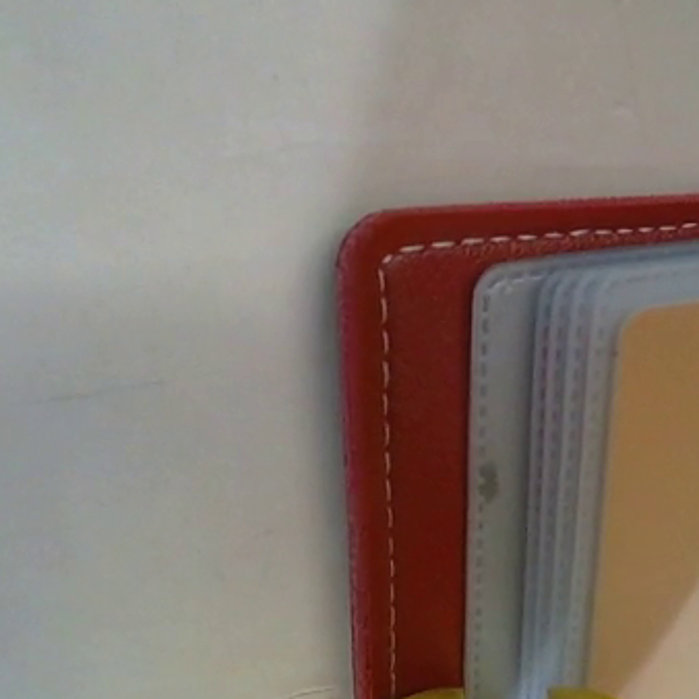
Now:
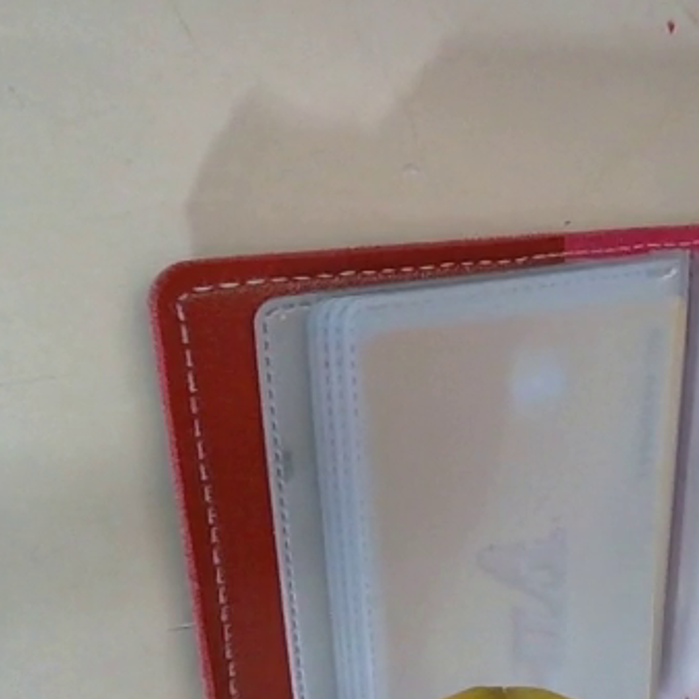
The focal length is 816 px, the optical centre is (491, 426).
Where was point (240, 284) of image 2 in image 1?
[456, 244]
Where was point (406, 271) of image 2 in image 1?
[644, 233]
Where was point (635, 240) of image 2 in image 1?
out of view
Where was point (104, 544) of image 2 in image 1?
[254, 582]
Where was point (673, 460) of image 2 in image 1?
out of view
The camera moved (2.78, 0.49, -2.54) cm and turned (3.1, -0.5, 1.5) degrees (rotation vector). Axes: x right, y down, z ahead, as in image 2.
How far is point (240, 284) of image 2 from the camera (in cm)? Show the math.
In image 1: (456, 244)
Lens distortion: small
Without the rotation = (456, 244) rotated by (-3.1, 0.5, -1.5) degrees = (459, 291)
Disparity in x = 459 − 240 = 219 px
Pixels from centre = 459 − 491 = -32 px
Depth = (focal length × move right − pixels from centre × move ahead) ÷ disparity = (816 × 2.78 − (-32) × (-2.54)) ÷ 219 = (2268.48 − 81.28) ÷ 219 = 2187.2 ÷ 219 = 10.0 cm
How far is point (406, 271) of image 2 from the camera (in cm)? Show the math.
In image 1: (644, 233)
Lens distortion: small
Without the rotation = (644, 233) rotated by (-3.1, 0.5, -1.5) degrees = (645, 275)
Disparity in x = 645 − 406 = 239 px
Pixels from centre = 645 − 491 = 154 px
Depth = (focal length × move right − pixels from centre × move ahead) ÷ disparity = (816 × 2.78 − 154 × (-2.54)) ÷ 239 = (2268.48 − (-391.16)) ÷ 239 = 2659.64 ÷ 239 = 11.1 cm
